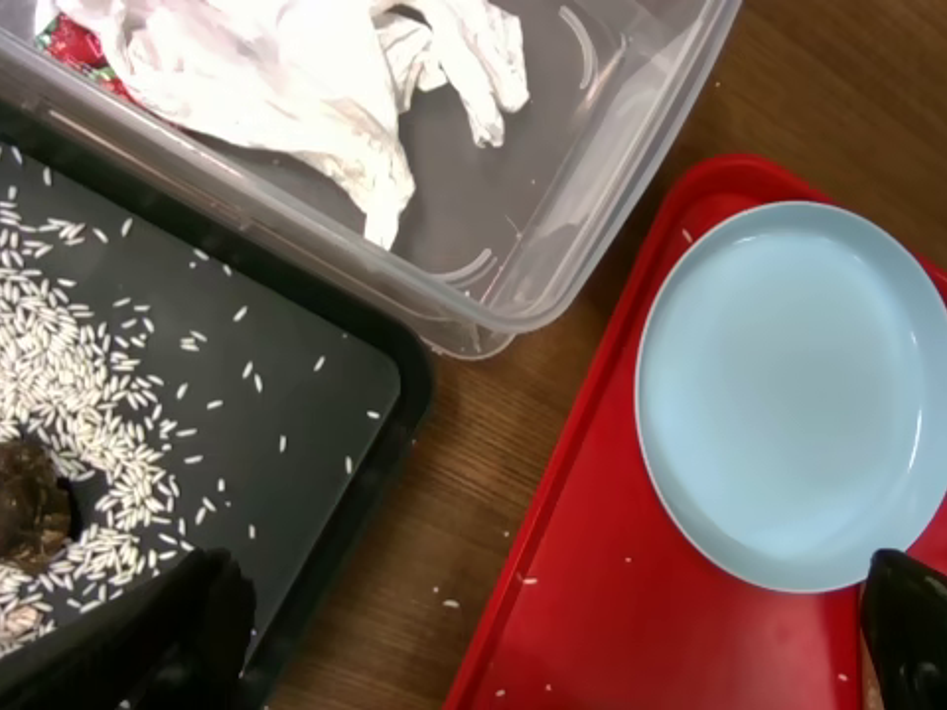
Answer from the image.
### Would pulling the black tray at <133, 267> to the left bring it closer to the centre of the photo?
no

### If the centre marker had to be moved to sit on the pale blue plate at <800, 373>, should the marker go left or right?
right

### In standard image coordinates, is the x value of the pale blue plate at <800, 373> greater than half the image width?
yes

